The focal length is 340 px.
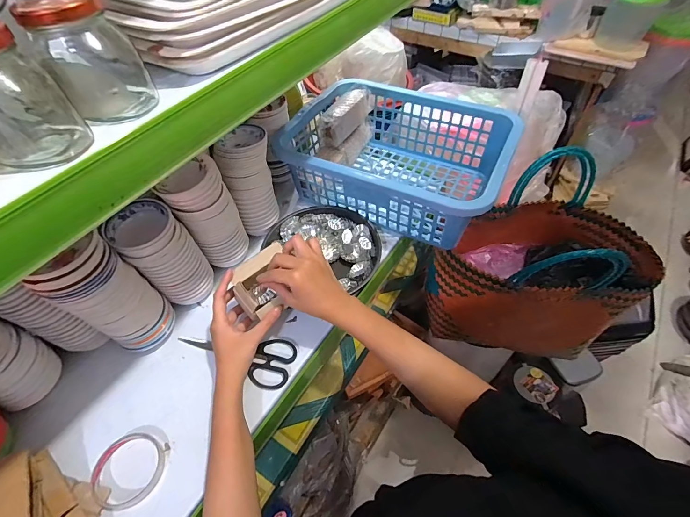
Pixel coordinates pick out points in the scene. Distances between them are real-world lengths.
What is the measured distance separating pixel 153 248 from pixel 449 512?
62.6 cm

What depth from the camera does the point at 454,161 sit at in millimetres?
782

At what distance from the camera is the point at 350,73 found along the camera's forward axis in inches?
43.84

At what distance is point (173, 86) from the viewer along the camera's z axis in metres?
0.339

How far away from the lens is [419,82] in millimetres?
2193

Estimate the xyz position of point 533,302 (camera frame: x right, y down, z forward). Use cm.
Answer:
(34.5, 8.0, 61.9)

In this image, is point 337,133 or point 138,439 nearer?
point 138,439

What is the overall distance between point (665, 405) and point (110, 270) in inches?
73.90

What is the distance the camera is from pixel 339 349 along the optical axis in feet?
2.195

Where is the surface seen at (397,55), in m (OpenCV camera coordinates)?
(0.159, -0.611, 1.027)

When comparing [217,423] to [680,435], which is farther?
[680,435]

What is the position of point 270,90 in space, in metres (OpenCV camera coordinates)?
(-0.079, -0.177, 0.360)

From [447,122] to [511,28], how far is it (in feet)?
4.476

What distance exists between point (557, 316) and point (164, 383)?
702 mm

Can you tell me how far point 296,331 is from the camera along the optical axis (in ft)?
1.825

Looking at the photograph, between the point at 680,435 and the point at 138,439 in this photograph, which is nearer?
the point at 138,439

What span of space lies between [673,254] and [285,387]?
8.163 feet

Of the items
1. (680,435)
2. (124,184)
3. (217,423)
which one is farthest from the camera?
(680,435)

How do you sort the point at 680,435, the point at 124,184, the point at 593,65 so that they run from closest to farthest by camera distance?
1. the point at 124,184
2. the point at 680,435
3. the point at 593,65

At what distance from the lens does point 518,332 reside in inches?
28.83

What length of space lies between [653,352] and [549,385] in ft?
2.879

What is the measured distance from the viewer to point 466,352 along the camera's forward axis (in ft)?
3.414

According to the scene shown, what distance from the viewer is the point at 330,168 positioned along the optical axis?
2.017ft
